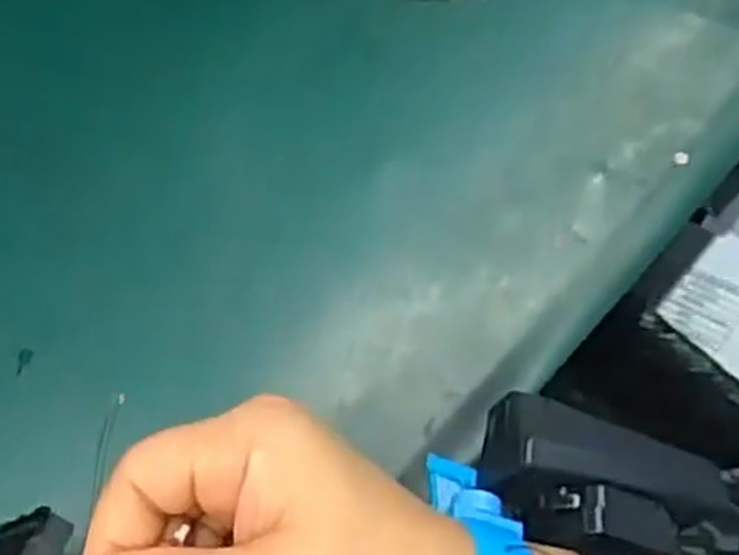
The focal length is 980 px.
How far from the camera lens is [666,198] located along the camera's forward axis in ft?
1.439

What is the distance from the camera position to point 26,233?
429mm

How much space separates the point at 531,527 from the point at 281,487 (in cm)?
9.2

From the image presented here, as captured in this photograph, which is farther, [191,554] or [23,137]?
[23,137]

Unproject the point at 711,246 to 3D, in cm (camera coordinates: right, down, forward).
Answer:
(22.9, -2.1, 69.7)

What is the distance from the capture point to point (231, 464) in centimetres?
26.3

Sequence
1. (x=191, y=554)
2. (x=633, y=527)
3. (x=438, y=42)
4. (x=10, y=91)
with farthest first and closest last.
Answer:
(x=438, y=42) → (x=10, y=91) → (x=633, y=527) → (x=191, y=554)

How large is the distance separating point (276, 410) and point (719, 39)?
1.061 ft

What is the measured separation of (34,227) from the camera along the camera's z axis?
0.430 m

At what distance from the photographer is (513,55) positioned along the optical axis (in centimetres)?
48.1

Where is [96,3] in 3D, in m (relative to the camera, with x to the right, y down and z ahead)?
(-0.128, -0.128, 0.450)

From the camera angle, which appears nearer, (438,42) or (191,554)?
(191,554)

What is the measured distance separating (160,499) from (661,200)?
266mm

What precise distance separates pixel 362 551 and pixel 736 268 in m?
0.492

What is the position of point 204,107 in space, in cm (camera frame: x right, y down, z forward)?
(-7.9, -8.1, 46.2)

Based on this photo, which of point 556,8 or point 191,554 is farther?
point 556,8

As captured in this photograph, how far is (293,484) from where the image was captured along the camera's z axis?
25.9 centimetres

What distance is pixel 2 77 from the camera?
0.427 metres

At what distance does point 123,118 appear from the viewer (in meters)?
0.450

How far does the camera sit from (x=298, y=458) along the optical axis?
263 mm

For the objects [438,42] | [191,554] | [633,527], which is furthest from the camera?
[438,42]

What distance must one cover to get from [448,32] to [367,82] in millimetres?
47
